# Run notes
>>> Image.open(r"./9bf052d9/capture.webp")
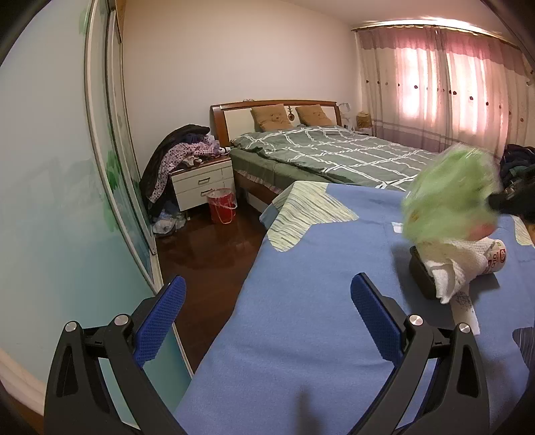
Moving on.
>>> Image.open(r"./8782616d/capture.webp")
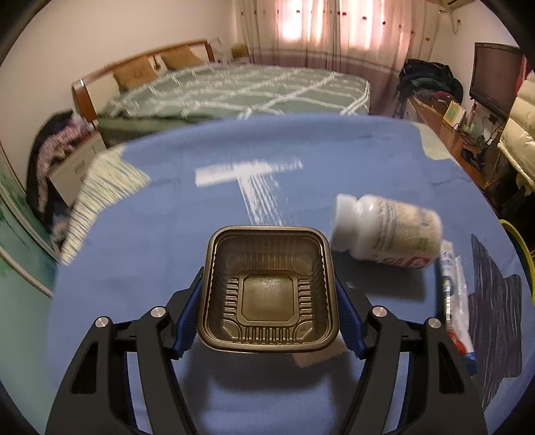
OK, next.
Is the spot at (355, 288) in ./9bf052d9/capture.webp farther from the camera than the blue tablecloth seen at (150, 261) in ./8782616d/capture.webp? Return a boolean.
False
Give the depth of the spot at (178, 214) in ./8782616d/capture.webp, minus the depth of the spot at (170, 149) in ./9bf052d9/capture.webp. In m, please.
-1.44 m
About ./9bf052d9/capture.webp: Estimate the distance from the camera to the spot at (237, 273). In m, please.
1.30 m
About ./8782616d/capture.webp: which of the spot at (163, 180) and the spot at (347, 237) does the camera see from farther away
The spot at (163, 180)
